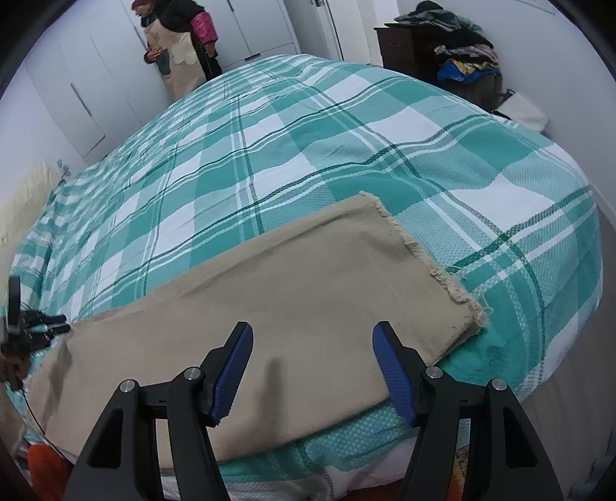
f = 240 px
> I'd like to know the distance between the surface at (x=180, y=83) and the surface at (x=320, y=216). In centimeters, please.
~169.4 cm
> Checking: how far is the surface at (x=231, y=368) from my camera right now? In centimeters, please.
~8.2 cm
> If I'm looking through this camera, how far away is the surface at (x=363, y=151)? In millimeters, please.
~251 mm
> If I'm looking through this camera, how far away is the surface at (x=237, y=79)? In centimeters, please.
~78.5 cm
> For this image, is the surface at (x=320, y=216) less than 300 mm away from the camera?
yes
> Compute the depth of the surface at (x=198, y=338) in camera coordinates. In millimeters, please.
~166 mm
